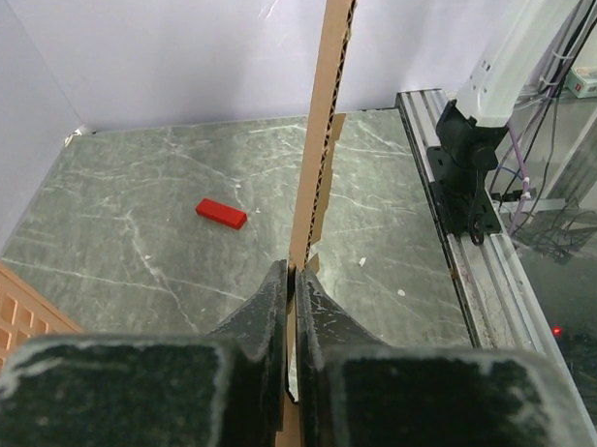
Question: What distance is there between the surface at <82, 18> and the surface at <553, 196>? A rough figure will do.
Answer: 117 centimetres

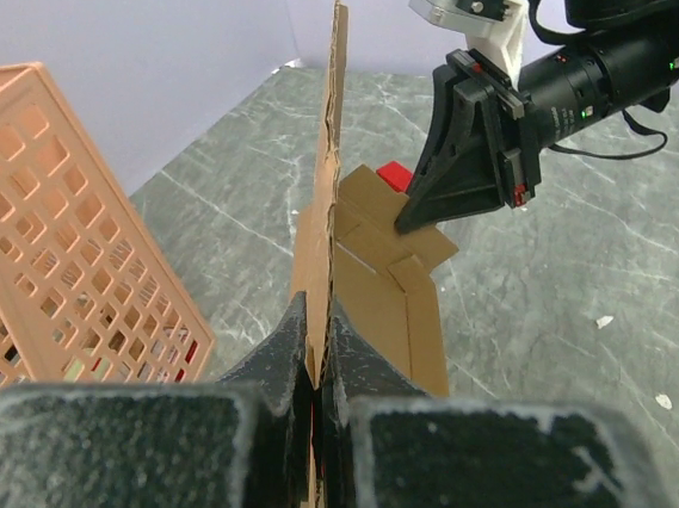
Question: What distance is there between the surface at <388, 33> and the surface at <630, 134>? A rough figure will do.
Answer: 40 centimetres

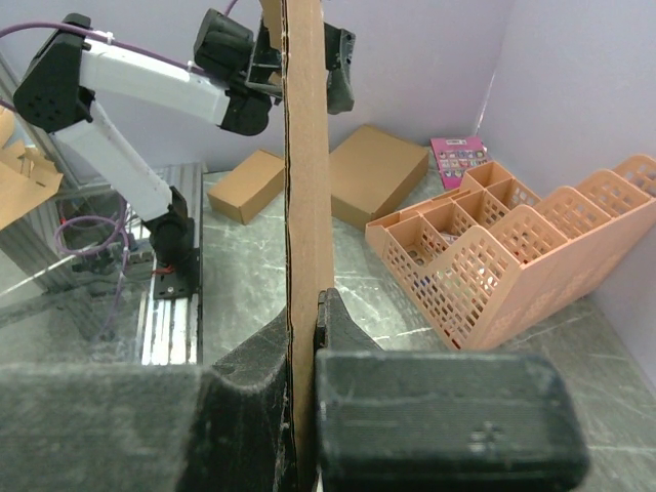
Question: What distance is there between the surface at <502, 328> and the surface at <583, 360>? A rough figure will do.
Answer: 19 centimetres

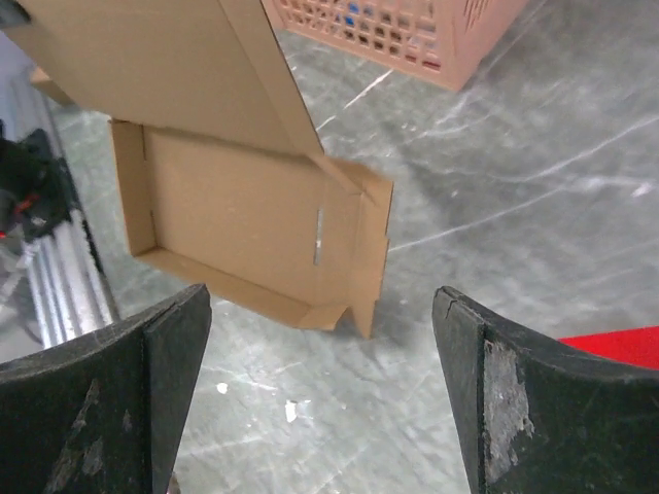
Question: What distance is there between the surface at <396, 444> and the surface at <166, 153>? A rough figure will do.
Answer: 31 centimetres

